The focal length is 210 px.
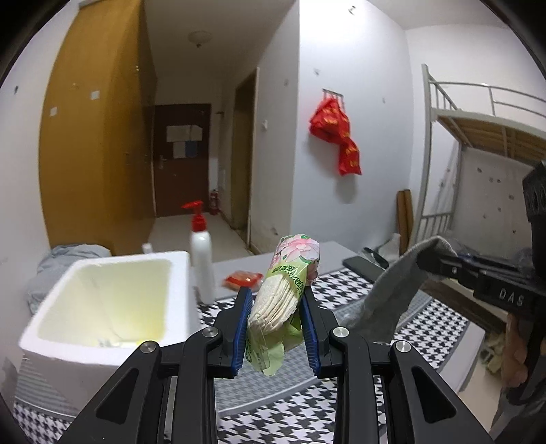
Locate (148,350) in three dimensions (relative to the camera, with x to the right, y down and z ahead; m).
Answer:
(-0.048, 0.043, 0.061)

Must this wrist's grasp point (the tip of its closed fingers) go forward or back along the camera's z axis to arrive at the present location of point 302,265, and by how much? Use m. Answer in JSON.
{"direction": "back", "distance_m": 0.021}

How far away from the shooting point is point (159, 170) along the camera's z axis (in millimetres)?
3149

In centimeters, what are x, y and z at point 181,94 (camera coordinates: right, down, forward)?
(-163.5, -251.3, 280.0)

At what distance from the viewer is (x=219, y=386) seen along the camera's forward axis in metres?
0.227

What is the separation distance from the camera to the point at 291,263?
11.1 cm

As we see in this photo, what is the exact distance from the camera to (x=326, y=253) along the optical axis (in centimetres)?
64.5

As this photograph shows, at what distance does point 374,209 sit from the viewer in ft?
6.189

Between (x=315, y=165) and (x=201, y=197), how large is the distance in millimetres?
2786

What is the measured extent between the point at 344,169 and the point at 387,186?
73.2 centimetres

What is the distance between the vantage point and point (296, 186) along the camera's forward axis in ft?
4.705

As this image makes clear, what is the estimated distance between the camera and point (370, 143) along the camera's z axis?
1.593 metres

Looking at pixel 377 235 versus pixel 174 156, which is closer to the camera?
pixel 377 235

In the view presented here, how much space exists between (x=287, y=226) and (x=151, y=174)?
2802 millimetres

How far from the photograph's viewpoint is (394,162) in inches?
71.64

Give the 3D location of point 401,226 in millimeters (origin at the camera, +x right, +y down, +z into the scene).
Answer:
(1411, -121, 2044)

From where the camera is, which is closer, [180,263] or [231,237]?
[180,263]

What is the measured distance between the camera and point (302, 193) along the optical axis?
1.471 m

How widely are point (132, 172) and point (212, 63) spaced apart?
6.921 ft

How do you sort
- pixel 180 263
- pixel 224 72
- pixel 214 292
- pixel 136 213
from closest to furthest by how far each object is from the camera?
pixel 180 263 < pixel 214 292 < pixel 136 213 < pixel 224 72

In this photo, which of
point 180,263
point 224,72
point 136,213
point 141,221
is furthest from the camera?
point 224,72

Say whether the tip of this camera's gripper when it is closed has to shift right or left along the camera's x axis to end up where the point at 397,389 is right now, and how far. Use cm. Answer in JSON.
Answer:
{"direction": "right", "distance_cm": 4.2}

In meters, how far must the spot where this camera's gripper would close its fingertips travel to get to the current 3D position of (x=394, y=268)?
0.115

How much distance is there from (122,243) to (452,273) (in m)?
1.784

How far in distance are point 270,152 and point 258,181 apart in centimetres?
36.8

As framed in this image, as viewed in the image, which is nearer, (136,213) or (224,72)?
(136,213)

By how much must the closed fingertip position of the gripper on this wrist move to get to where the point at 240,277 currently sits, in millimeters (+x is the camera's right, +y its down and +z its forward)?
(-76, 52, 326)
